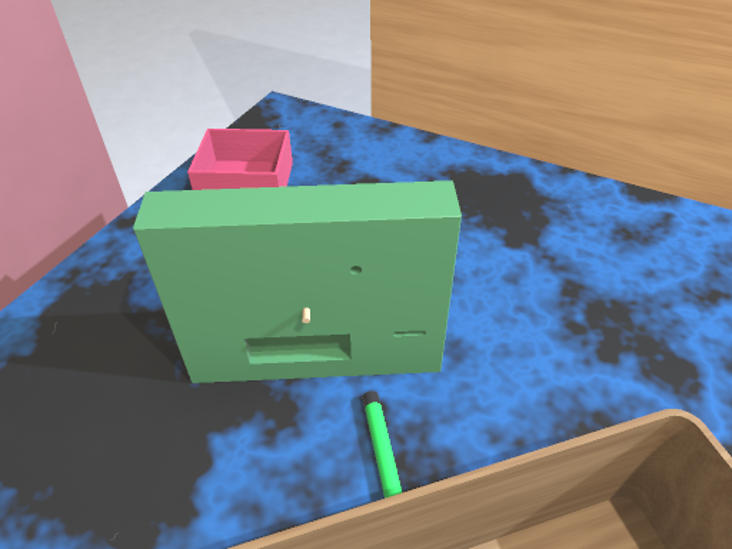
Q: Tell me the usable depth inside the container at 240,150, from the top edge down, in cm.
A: 3.0
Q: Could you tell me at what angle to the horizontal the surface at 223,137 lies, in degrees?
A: 89
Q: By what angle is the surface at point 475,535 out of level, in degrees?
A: 90
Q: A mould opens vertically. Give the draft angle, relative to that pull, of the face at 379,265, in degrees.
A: 0
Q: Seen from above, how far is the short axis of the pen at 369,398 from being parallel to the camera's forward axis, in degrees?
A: 79
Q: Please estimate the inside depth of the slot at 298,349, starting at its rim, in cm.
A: 0.9
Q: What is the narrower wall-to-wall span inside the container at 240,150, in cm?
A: 5.6
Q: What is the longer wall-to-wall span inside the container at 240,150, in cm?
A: 6.3
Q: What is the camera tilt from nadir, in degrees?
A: 45
